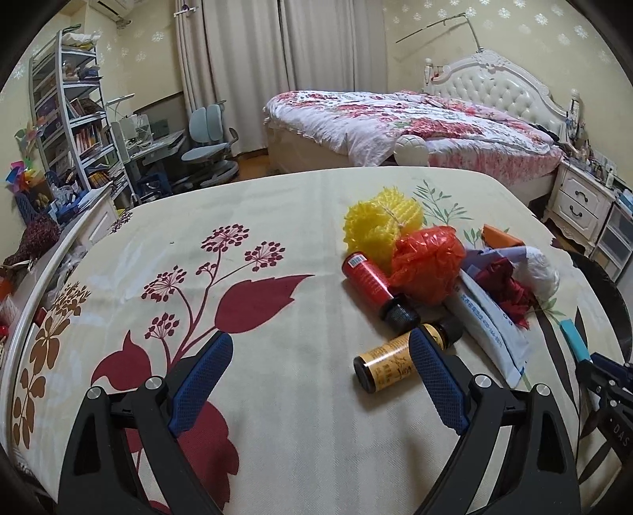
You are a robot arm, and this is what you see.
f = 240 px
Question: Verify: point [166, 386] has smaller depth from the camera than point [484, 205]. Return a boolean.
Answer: true

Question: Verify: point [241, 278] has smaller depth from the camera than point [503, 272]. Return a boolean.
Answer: false

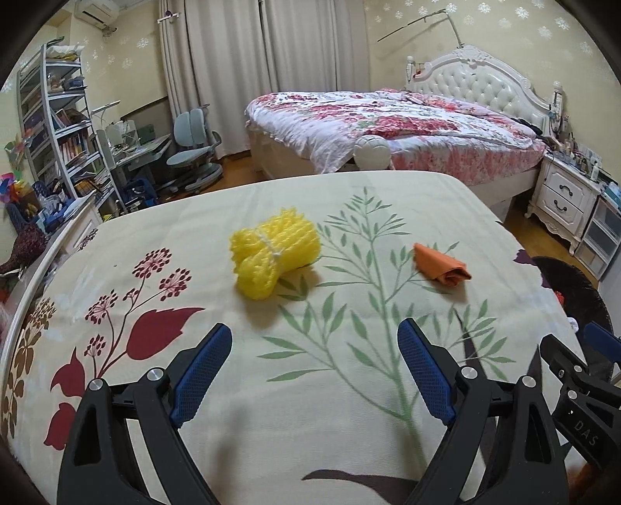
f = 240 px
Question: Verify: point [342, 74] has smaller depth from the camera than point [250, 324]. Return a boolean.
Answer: false

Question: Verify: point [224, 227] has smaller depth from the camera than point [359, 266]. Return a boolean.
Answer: false

